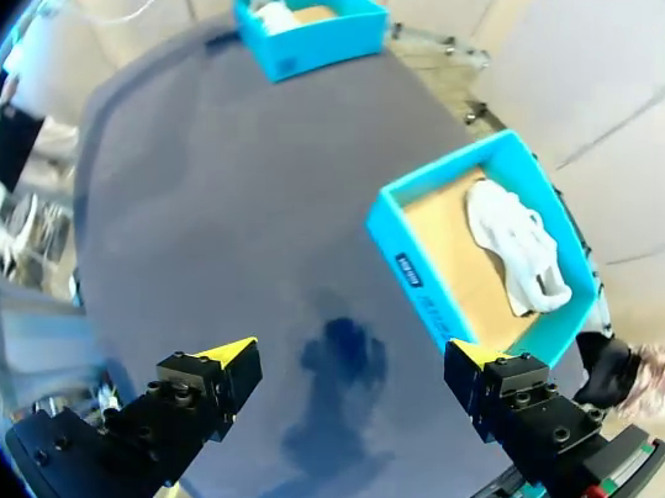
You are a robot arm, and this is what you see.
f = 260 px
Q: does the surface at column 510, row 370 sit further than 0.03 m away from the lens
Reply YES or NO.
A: YES
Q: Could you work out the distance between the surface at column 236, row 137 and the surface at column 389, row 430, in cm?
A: Around 63.7 cm.
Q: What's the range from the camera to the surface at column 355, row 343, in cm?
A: 40.5 cm or so.
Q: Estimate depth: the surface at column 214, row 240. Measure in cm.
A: I'd say 43.3 cm.
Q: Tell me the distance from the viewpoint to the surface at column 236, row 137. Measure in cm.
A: The camera is 47.8 cm from the surface at column 236, row 137.
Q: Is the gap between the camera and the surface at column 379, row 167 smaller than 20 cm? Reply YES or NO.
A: NO
